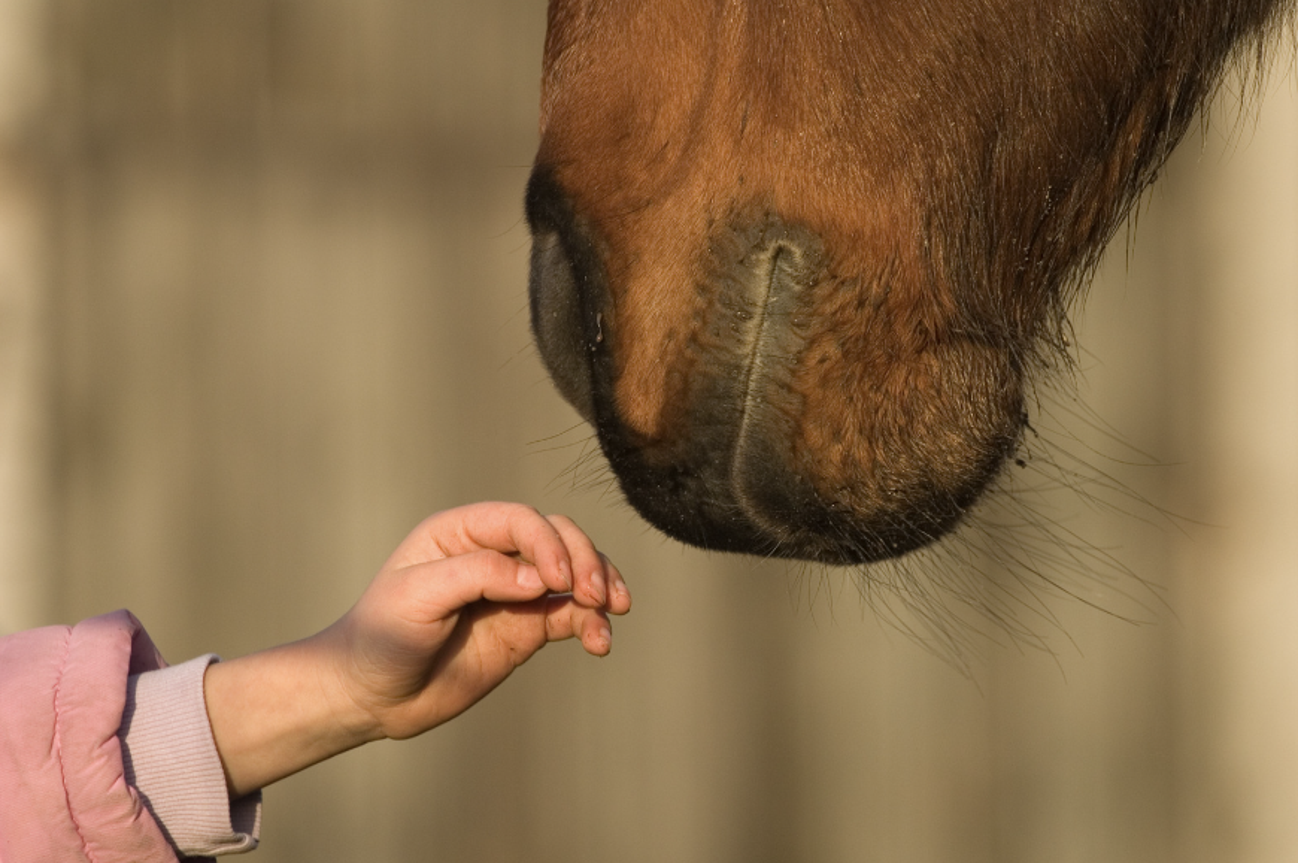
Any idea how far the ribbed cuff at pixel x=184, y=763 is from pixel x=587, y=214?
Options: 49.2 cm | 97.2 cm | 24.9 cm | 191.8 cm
24.9 cm
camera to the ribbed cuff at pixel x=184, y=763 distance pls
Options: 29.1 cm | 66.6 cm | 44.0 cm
66.6 cm
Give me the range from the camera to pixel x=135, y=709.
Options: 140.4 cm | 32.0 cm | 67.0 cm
67.0 cm
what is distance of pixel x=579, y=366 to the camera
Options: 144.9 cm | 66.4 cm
66.4 cm
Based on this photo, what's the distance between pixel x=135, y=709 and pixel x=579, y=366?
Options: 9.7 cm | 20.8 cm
20.8 cm
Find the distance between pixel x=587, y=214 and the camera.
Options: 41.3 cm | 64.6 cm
64.6 cm
